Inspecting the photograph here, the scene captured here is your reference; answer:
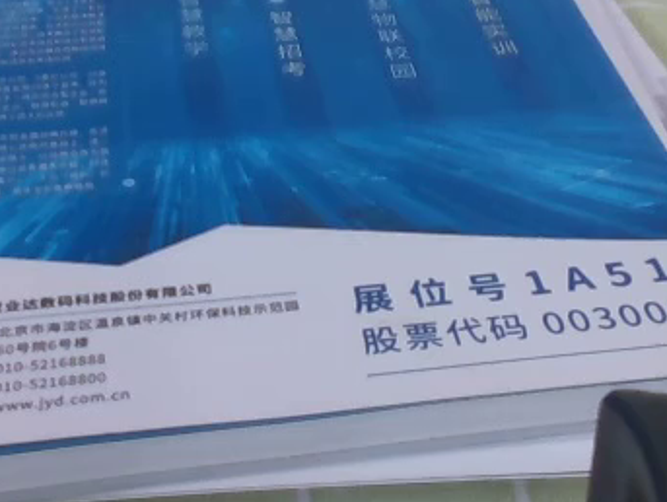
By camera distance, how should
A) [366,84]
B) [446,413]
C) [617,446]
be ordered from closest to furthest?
1. [617,446]
2. [446,413]
3. [366,84]

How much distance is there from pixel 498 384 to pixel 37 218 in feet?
0.369

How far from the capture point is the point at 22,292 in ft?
0.838

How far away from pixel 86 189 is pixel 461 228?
90mm

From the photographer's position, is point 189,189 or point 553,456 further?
point 189,189

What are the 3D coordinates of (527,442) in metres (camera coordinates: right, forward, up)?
(0.041, 0.256, -0.041)

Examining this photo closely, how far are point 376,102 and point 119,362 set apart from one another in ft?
0.353

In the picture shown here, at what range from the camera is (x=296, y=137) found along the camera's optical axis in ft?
0.978

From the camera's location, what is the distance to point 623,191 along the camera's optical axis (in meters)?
0.285

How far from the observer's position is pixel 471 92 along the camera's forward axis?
12.37 inches

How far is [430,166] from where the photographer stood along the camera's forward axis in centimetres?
29.1

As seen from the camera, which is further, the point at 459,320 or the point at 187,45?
the point at 187,45

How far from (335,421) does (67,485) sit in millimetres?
57

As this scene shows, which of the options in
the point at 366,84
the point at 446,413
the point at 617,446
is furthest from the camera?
the point at 366,84

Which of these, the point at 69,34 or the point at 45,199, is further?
the point at 69,34

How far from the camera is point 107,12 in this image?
1.113ft

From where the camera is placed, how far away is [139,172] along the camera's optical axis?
286 millimetres

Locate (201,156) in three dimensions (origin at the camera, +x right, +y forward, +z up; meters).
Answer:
(-0.033, 0.291, 0.024)

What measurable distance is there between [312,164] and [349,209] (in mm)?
19

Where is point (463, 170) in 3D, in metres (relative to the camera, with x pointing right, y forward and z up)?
(0.031, 0.290, 0.020)

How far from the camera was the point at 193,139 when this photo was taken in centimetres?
29.6

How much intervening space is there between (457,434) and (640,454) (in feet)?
0.483

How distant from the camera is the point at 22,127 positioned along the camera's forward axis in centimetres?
29.8
